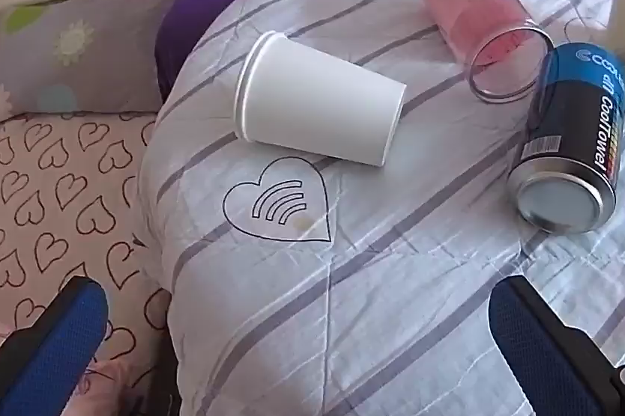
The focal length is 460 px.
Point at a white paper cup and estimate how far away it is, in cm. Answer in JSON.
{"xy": [303, 99], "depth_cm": 26.8}
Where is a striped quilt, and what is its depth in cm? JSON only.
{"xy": [344, 369], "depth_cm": 21.4}
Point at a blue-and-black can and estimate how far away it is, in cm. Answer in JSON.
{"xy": [565, 173], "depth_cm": 20.6}
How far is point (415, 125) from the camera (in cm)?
30.8
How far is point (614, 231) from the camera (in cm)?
23.1
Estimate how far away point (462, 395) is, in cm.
19.2
